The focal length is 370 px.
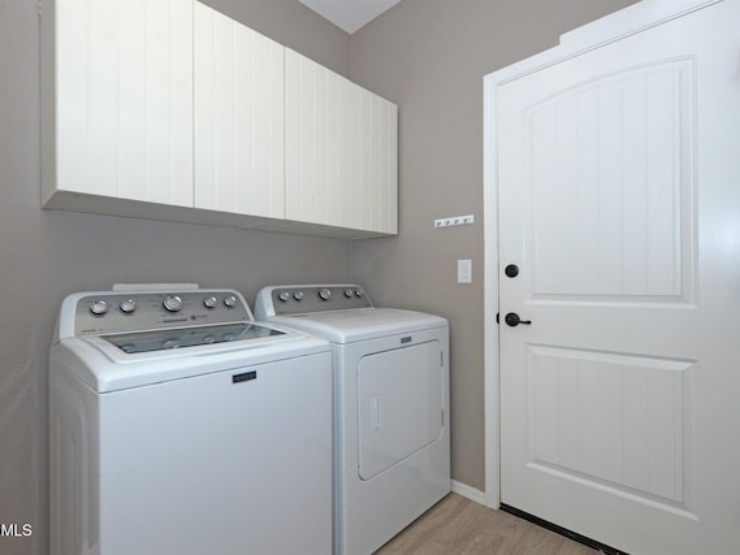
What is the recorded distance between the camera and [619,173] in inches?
60.2

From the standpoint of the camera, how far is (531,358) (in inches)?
69.4

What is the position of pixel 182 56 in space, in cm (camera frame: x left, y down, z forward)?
(67, -79, 131)

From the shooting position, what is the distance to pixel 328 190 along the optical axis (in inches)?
72.4

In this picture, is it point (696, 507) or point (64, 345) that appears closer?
point (64, 345)

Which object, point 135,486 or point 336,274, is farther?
point 336,274

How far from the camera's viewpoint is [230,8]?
6.24 feet

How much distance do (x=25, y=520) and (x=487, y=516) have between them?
1.88 meters

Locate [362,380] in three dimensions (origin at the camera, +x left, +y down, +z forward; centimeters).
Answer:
(3, 41, 149)

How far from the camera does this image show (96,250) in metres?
1.47

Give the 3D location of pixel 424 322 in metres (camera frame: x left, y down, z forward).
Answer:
(-0.26, 0.22, 1.83)

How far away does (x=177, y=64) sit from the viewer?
1300mm

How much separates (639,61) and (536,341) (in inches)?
46.7

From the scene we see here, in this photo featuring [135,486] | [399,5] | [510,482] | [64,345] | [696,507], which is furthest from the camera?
[399,5]

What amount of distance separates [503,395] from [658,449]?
59 centimetres

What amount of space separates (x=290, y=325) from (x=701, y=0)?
1.93 metres

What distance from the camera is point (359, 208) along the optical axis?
2.01 meters

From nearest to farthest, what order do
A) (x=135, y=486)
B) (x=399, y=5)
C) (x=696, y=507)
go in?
1. (x=135, y=486)
2. (x=696, y=507)
3. (x=399, y=5)

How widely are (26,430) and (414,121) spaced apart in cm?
228

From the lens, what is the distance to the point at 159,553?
960mm

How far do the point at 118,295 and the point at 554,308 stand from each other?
182cm

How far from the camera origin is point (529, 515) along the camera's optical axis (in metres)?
1.77

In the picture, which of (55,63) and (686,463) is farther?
(686,463)
